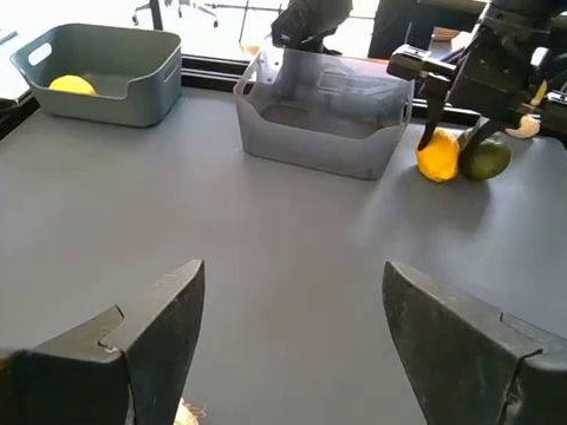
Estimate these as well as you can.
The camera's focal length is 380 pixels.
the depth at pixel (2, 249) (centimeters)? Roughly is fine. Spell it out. thirty-five centimetres
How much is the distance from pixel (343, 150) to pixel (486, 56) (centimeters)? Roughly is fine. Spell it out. sixteen centimetres
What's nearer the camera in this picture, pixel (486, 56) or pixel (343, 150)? pixel (486, 56)
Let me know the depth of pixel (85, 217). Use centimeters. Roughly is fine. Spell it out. thirty-nine centimetres
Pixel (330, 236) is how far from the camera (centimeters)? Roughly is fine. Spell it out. thirty-nine centimetres
